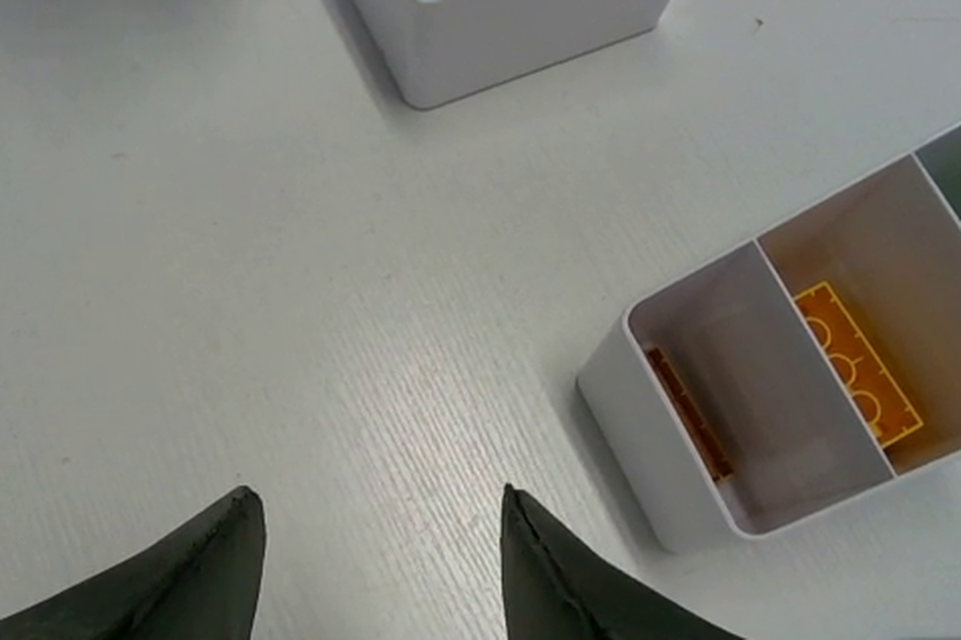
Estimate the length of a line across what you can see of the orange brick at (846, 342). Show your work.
Actual size ~ 6.5 cm
Endpoints: (812, 285), (904, 438)
Size in the image = sqrt((904 - 812)**2 + (438 - 285)**2) = 179 px
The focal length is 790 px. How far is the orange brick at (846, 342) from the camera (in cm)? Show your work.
Distance = focal length * actual size / size in the image = 790 * 6.5 / 179 = 28.7 cm
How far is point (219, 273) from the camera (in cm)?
35.3
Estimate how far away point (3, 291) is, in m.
0.345
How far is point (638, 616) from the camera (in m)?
0.088
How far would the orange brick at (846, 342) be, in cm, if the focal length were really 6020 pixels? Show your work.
Distance = focal length * actual size / size in the image = 6020 * 6.5 / 179 = 218.6 cm
